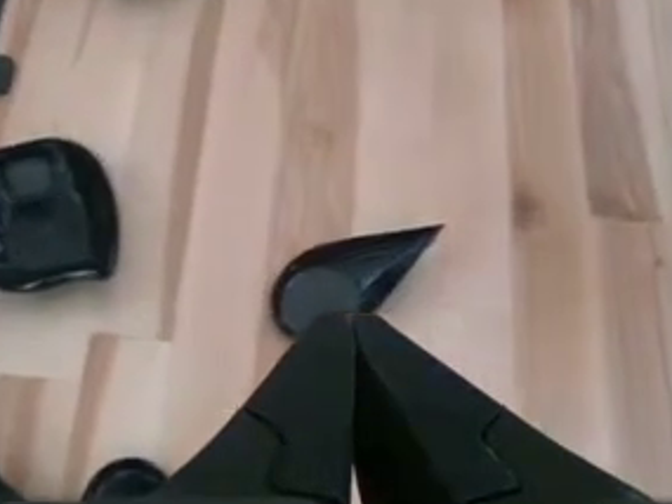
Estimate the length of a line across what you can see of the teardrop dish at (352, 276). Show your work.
True size: about 8.4 cm
Edge pixels: (272, 303), (426, 250)
Apparent size = sqrt((426 - 272)^2 + (303 - 250)^2) = 163 px
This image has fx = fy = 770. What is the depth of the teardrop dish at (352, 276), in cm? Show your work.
Depth = focal length * true size / apparent size = 770 * 8.4 / 163 = 39.7 cm
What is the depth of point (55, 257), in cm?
39.6
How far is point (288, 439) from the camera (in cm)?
6.9
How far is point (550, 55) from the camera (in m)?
0.476
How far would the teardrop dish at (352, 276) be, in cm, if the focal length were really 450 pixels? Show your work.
Depth = focal length * true size / apparent size = 450 * 8.4 / 163 = 23.2 cm
